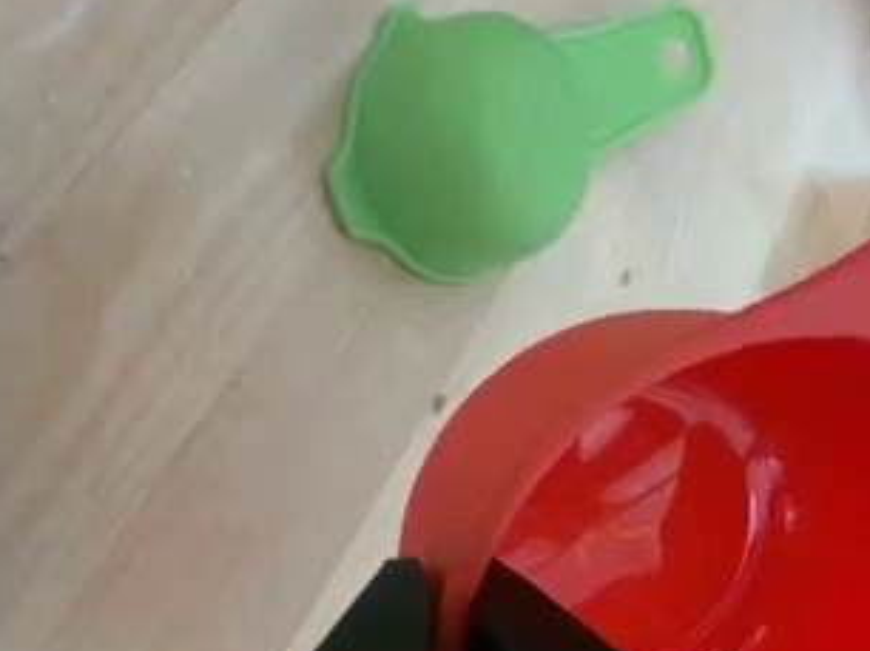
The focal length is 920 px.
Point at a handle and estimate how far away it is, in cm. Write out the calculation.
Position in the image: (638, 58)
Edges: (625, 18), (661, 117)
Span in pixels = √((661 − 625)² + (117 − 18)²) = 105 px
True span ≈ 2.8 cm
Depth = focal length × true span ÷ span in pixels = 920 × 2.8 ÷ 105 = 24.5 cm
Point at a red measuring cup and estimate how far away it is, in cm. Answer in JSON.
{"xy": [817, 484], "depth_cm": 12.5}
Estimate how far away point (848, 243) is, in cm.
35.5
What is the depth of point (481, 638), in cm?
8.4
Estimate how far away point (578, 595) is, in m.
0.13
